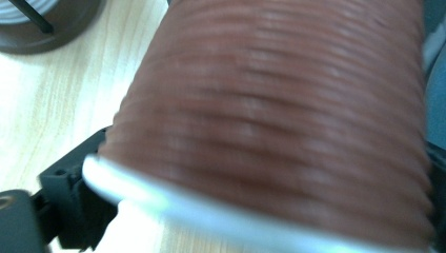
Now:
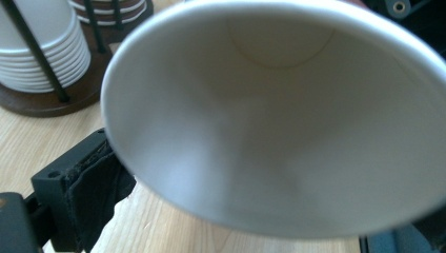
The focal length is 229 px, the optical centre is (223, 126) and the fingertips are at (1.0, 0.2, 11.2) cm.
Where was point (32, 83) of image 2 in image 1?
[2, 11]
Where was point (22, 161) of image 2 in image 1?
[24, 106]
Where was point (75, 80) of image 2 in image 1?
[54, 2]
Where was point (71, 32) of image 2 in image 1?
out of view
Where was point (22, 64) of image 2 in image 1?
out of view
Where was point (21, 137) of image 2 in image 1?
[16, 80]
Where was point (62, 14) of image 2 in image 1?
out of view
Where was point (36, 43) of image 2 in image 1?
out of view
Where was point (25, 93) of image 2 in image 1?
[1, 25]
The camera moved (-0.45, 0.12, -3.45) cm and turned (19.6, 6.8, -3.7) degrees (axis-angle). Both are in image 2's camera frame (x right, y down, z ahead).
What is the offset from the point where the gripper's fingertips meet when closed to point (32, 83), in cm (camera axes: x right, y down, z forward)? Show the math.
Same point in image 1: (2, 11)
Lens distortion: small
Corrected for the turn = (2, 11) rotated by (-19.6, -6.8, 3.7) degrees = (-19, 75)
Shift in x = -19 - 32 = -51 px
Pixels from centre = -19 - 223 = -242 px
Depth = (focal length * move right - pixels from centre * move ahead) / shift = (229 * (-0.45) - (-242) * (-3.45)) / (-51) = (-103.05 - 834.9) / (-51) = -937.95 / (-51) = 18.4 cm
Right of the camera: about -15.5 cm
Down from the camera: about -3.5 cm
From the fingertips = (right, down, depth) - fingertips = (-15.5, -3.5, 18.4) - (1.0, 0.2, 11.2) = (-16.5, -3.7, 7.2) cm
Between the fingers? no
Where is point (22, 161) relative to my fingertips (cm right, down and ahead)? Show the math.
Same point in image 1: (24, 106)
Lens distortion: small
Corrected for the turn = (24, 106) rotated by (-19.6, -6.8, 3.7) degrees = (-35, 172)
Shift in x = -35 - 22 = -57 px
Pixels from centre = -35 - 223 = -258 px
Depth = (focal length * move right - pixels from centre * move ahead) / shift = (229 * (-0.45) - (-258) * (-3.45)) / (-57) = (-103.05 - 890.1) / (-57) = -993.15 / (-57) = 17.4 cm
Right of the camera = (x - centre x) * depth / focal length = (22 - 223) * 17.4 / 229 = -15.3 cm
Down from the camera = (y - centre y) * depth / focal length = (161 - 126) * 17.4 / 229 = 2.7 cm
From the fingertips = (right, down, depth) - fingertips = (-15.3, 2.7, 17.4) - (1.0, 0.2, 11.2) = (-16.3, 2.5, 6.2) cm
Between the fingers? no
